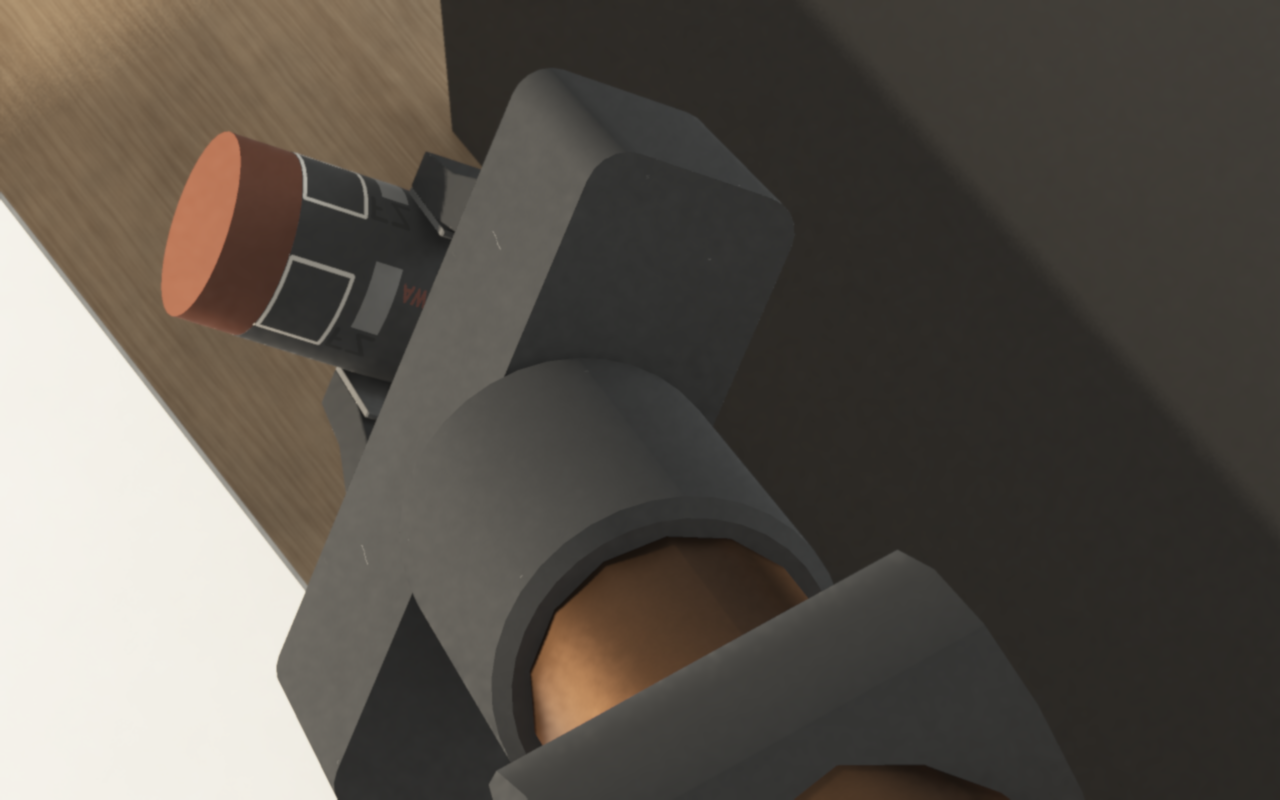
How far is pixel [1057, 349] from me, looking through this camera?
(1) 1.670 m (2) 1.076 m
(1)
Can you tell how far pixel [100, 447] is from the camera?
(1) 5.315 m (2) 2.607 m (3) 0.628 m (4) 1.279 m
(4)
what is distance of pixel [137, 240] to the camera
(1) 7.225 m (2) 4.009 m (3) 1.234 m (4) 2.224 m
(4)
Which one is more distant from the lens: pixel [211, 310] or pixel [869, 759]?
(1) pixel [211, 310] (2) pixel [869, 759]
(1)
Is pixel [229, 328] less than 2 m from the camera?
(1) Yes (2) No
(1)
